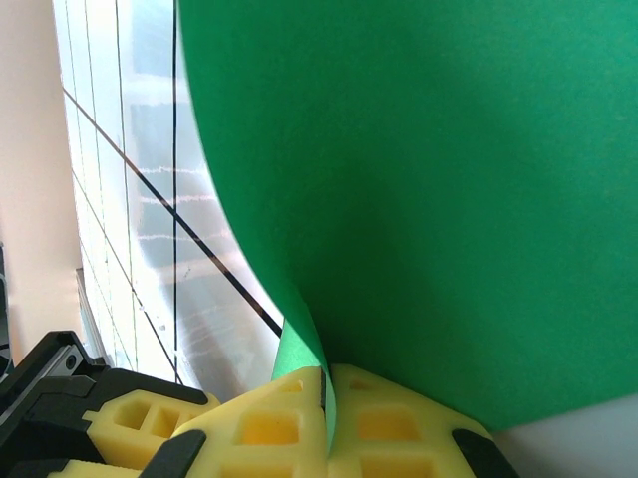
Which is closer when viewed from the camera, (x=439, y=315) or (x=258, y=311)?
(x=439, y=315)

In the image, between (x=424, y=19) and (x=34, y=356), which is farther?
(x=34, y=356)

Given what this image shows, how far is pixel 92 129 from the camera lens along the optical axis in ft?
1.123

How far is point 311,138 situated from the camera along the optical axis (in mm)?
81

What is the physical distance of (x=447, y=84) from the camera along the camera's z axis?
61 millimetres

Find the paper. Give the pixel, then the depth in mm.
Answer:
(419, 179), 68 mm

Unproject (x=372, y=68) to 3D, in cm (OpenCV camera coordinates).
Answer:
(0.9, -3.1, 6.9)

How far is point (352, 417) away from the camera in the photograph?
0.222 feet

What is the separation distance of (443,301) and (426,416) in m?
0.020

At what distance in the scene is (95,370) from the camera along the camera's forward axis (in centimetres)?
17.3

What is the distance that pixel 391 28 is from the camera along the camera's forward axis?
0.065 meters

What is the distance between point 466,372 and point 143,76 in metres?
0.202

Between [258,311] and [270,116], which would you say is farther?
[258,311]

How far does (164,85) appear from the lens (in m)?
0.173

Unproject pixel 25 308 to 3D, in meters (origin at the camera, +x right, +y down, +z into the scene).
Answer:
(-0.493, 0.109, 0.655)

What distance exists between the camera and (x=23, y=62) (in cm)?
51.1

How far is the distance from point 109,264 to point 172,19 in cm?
28.6

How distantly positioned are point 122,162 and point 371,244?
24.0 cm
